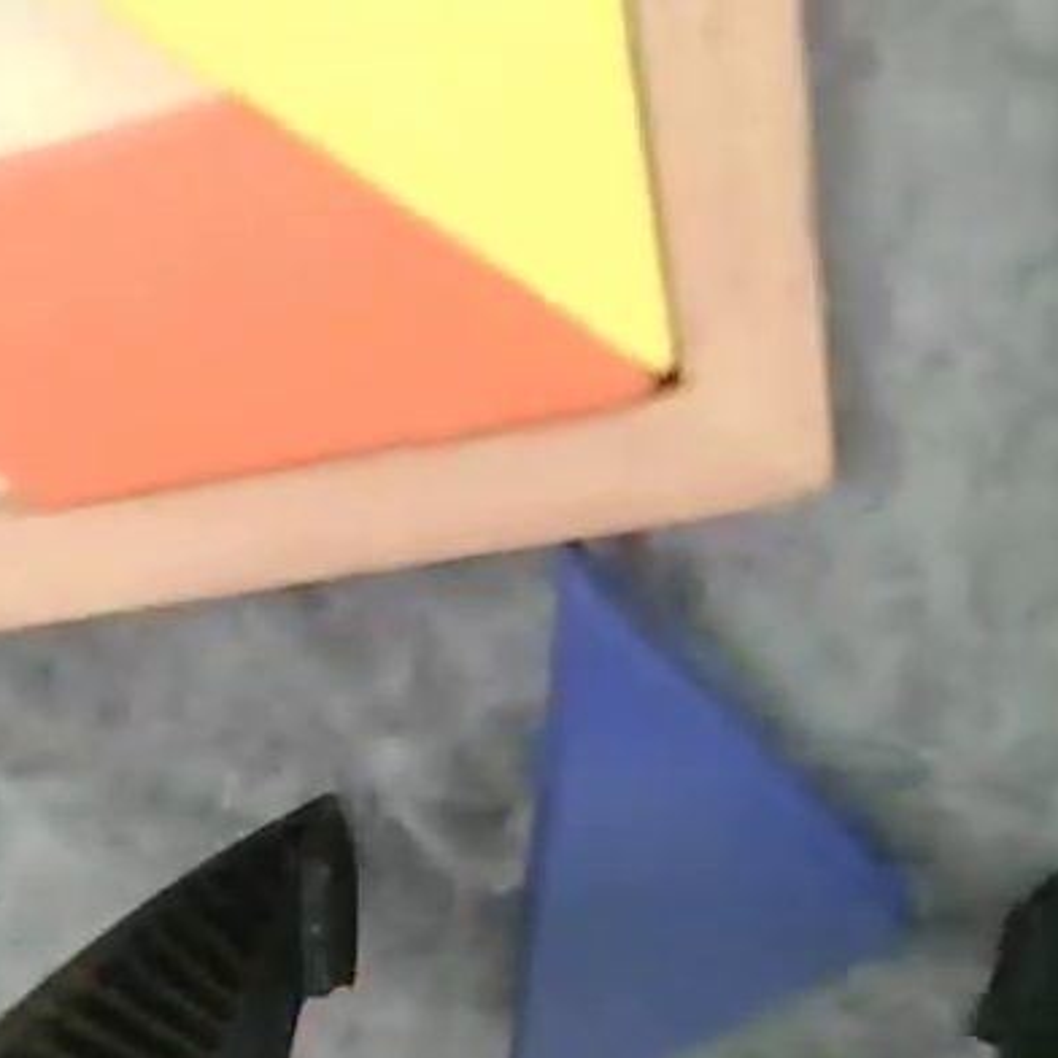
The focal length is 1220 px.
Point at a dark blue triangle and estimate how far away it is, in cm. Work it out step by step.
Location: (686, 865)
Edge pixels: (534, 838), (896, 873)
Size in pixels = √((896 - 534)² + (873 - 838)²) = 364 px
True size ≈ 3.3 cm
Distance from the camera = focal length · true size / size in pixels = 1220 · 3.3 / 364 = 11.1 cm
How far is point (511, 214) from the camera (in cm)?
8.5
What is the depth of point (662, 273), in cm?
8.7
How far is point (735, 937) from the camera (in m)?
0.120
